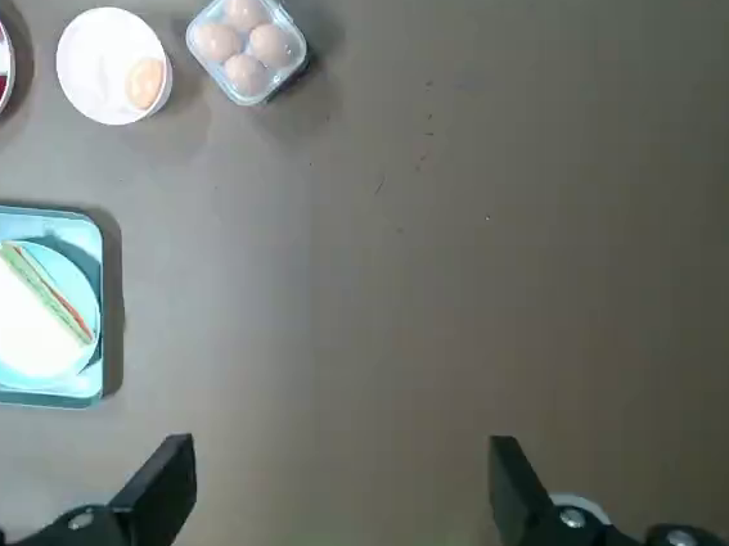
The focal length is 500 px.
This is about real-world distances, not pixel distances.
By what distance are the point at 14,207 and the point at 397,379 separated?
20.19 inches

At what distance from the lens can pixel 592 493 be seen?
25.26 inches

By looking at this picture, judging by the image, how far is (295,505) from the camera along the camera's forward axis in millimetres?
662

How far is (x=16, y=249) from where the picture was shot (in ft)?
1.897

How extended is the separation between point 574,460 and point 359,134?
49.2cm

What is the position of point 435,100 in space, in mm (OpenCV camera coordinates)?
(81, -197, 565)

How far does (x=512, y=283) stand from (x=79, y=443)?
0.596 m

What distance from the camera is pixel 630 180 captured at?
571 mm

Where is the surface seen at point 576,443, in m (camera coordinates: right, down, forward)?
(0.272, 0.219, 0.631)

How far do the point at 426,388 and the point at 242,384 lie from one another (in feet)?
0.763

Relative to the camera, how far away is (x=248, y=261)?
1.991 ft

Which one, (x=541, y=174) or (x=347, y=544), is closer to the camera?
(x=541, y=174)

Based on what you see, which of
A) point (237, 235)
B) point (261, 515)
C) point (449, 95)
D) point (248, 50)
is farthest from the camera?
point (261, 515)

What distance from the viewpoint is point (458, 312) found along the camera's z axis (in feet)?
1.993

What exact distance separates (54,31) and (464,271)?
1.805 ft

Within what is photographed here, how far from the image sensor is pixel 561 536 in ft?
0.304

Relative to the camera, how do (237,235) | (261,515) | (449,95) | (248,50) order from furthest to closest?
(261,515)
(237,235)
(449,95)
(248,50)

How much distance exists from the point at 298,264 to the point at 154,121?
236mm

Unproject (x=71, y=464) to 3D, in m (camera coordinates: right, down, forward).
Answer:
(-0.388, 0.254, 0.663)

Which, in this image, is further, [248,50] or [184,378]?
[184,378]

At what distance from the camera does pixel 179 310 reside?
621 mm

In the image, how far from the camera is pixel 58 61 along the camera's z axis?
0.540m

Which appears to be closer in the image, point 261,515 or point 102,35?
point 102,35
